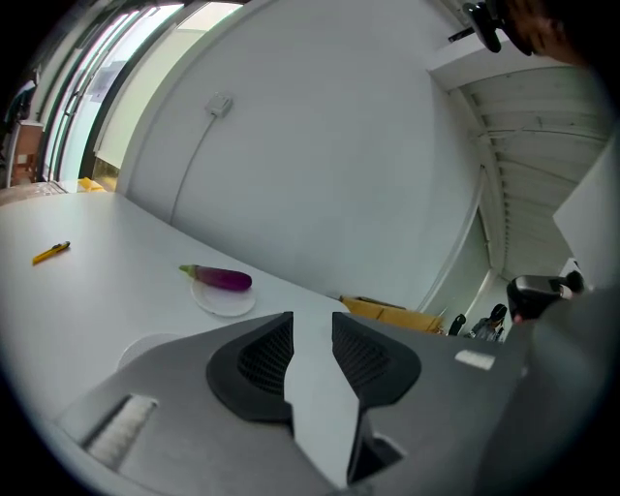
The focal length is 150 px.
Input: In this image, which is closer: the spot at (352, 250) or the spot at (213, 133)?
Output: The spot at (213, 133) sits closer.
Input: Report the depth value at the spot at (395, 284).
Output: I'd say 90.9 centimetres.
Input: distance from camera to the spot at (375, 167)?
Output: 61.3 centimetres from the camera.
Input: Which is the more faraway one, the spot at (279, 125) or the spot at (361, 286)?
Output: The spot at (361, 286) sits farther back.
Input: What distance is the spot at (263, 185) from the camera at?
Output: 53.3 centimetres.
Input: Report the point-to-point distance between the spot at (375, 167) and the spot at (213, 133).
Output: Around 71.0 centimetres.
